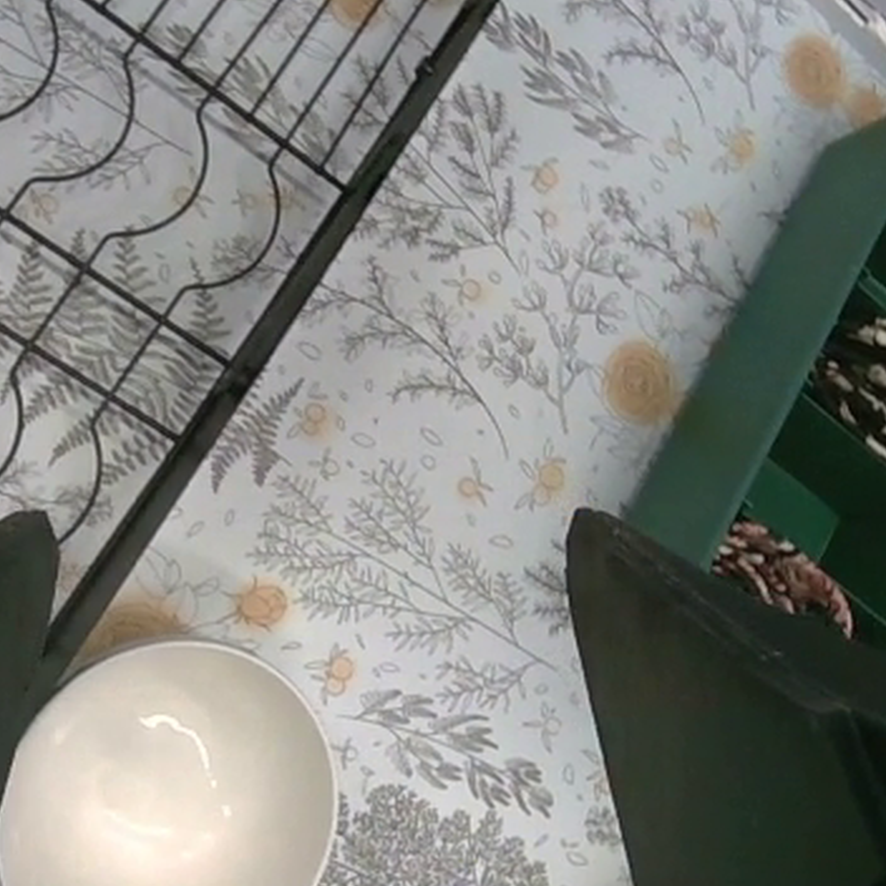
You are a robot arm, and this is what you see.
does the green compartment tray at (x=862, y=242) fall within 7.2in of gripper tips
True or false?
false
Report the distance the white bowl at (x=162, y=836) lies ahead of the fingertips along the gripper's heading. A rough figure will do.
4cm
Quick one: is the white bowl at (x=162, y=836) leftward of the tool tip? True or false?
true
